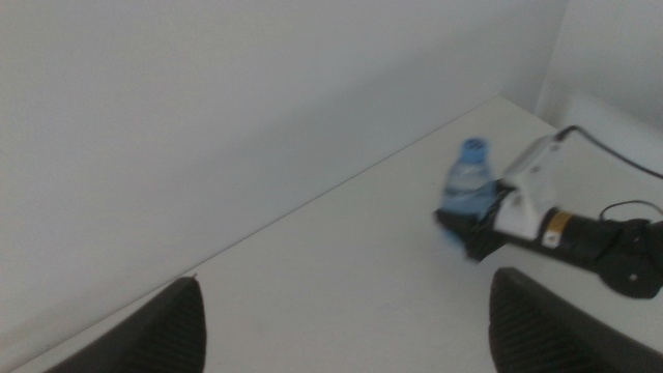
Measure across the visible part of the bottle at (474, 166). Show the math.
True size ≈ 10.0 cm
Opposite edges: (465, 213), (481, 138)
Apparent size = sqrt((481 - 465)^2 + (213 - 138)^2) = 77 px
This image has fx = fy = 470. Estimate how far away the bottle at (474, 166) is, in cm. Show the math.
Distance from the camera = focal length * true size / apparent size = 470 * 10.0 / 77 = 61.0 cm
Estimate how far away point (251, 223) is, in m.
0.71
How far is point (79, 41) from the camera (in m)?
0.42
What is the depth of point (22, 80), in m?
0.41
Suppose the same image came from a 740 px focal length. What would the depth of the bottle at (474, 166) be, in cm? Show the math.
Distance from the camera = focal length * true size / apparent size = 740 * 10.0 / 77 = 96.1 cm
